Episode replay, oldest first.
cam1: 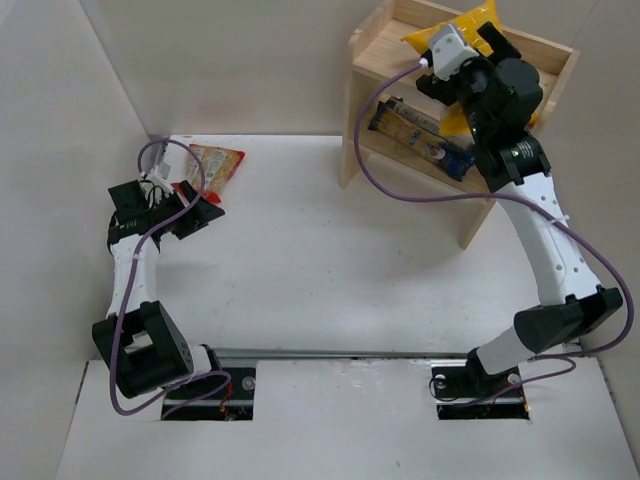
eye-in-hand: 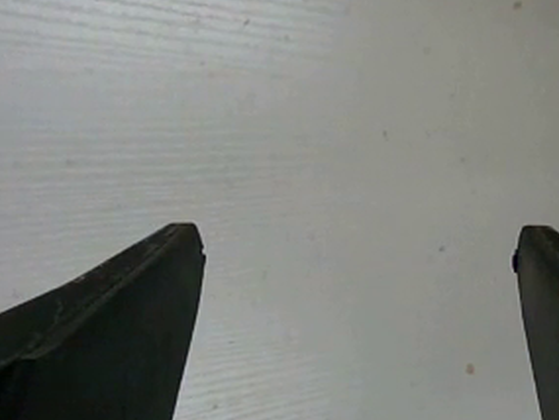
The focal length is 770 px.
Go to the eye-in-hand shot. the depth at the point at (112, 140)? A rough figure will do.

12 inches

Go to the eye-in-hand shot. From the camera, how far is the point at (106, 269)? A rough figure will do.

5 inches

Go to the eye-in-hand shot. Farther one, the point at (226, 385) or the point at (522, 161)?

the point at (522, 161)

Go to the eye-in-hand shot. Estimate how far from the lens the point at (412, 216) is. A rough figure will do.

15 inches

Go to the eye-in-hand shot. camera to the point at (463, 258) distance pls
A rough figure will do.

16 inches

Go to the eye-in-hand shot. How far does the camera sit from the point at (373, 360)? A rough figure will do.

15 inches

